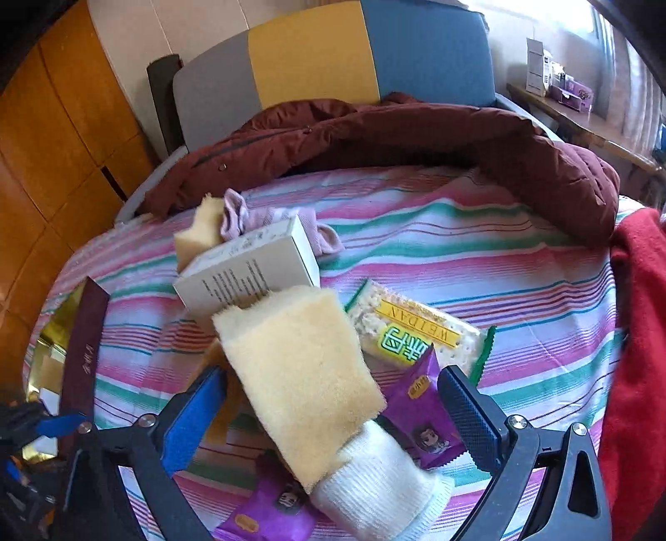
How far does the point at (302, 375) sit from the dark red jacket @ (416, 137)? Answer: 27.3 centimetres
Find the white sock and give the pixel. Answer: (375, 495)
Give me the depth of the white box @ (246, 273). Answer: 15.6 centimetres
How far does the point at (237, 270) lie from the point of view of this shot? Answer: 15.4 centimetres
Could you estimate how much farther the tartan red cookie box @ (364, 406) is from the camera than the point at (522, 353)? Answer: tartan red cookie box not found
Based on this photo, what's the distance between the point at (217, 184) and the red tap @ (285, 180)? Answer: no red tap in view
